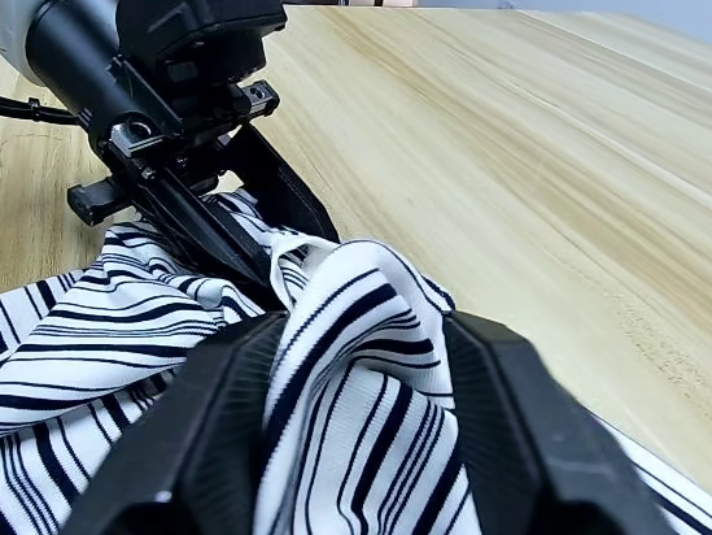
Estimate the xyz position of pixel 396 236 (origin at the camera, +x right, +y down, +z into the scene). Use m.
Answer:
(0.023, -0.017, 0.221)

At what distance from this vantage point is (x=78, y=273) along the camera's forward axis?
6.91 inches

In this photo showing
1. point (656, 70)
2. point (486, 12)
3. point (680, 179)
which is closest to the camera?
point (680, 179)

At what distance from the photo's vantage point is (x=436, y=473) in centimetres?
11.5

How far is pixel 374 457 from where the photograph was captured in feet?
0.382

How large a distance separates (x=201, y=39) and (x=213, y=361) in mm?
124

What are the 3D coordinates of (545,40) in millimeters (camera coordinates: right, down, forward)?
(268, -318, 573)

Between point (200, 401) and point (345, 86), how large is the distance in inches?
14.81

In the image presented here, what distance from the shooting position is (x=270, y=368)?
7.8cm

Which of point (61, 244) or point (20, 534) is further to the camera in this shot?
point (61, 244)

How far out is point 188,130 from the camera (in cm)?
16.0

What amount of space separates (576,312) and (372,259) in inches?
5.31

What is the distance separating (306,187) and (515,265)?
116 mm

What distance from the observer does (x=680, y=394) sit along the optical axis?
0.153m

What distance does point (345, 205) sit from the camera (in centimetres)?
24.1

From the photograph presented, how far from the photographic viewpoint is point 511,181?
0.907ft

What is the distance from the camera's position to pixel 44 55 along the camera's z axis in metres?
0.170

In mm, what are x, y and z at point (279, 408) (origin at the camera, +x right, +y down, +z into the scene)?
(-15, 27, 75)

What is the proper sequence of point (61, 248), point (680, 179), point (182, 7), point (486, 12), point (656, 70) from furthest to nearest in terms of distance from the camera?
point (486, 12), point (656, 70), point (680, 179), point (61, 248), point (182, 7)

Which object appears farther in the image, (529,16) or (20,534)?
(529,16)

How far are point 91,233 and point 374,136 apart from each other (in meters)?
0.201

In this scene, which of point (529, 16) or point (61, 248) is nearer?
point (61, 248)

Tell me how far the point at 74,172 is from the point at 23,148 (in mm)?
47
